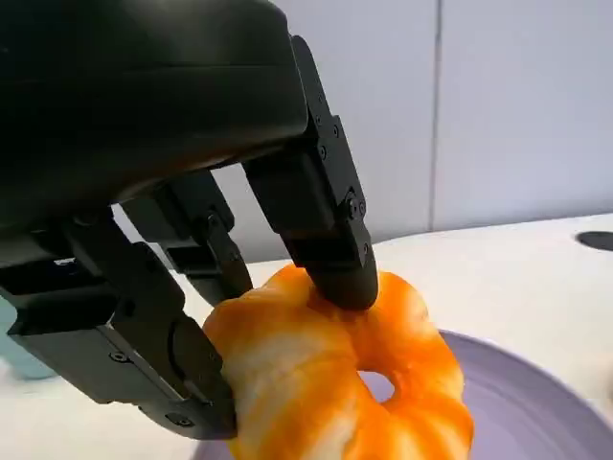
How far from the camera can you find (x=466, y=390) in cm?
22.9

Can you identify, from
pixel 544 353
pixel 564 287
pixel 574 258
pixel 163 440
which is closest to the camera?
pixel 163 440

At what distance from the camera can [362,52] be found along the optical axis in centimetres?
40.6

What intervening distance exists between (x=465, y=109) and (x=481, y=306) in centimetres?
23.6

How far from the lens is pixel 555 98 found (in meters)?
0.442

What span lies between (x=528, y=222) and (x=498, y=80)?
0.637ft

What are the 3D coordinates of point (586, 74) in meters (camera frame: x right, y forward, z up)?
(0.320, 0.434, 0.184)

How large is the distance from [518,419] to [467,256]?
24.8 centimetres

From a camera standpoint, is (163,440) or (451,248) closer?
(163,440)

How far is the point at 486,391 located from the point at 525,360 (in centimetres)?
2.9

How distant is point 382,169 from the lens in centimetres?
46.0

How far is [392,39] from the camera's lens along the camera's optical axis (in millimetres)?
403

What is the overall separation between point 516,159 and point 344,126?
22.4cm

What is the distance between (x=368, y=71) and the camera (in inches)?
16.30

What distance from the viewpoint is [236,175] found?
452 mm

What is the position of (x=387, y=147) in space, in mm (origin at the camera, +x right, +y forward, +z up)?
(90, 450, 101)

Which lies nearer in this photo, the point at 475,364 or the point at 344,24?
the point at 475,364

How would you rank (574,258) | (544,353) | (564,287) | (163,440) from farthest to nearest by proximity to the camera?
(574,258) → (564,287) → (544,353) → (163,440)

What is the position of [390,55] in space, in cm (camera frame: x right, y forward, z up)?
(8.6, 40.9, 19.3)

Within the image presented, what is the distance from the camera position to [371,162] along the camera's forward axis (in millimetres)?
456

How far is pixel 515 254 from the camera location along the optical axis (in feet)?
1.389

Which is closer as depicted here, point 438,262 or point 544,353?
point 544,353

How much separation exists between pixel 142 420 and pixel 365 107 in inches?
14.43
